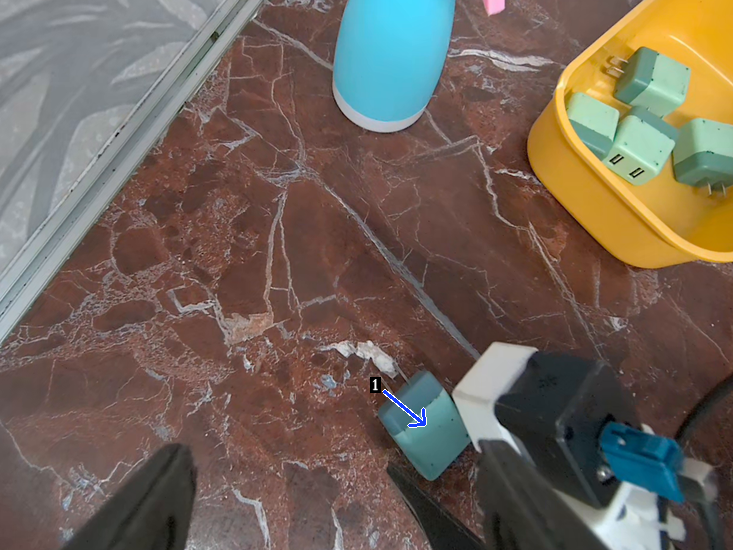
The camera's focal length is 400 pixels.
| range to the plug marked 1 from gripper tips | 17 centimeters. |
